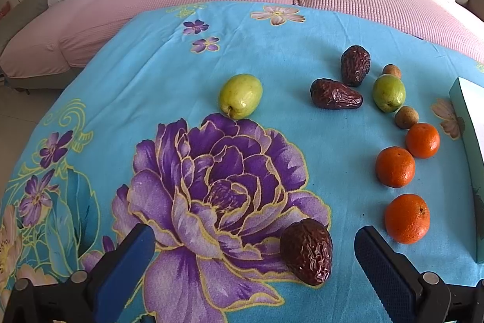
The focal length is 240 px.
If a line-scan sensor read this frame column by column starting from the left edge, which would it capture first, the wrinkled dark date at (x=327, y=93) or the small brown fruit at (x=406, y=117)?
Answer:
the wrinkled dark date
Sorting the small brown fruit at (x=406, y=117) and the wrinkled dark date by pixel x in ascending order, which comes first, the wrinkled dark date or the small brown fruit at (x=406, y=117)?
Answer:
the wrinkled dark date
